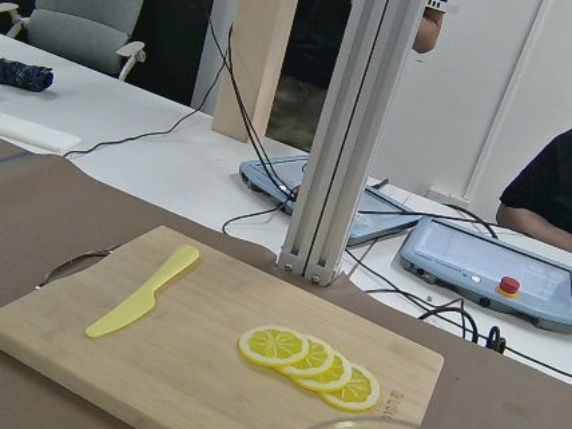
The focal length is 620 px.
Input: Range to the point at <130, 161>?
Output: Roughly 112.3 centimetres
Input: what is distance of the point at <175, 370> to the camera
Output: Roughly 48.0 centimetres
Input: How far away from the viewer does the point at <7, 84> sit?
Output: Roughly 130.4 centimetres
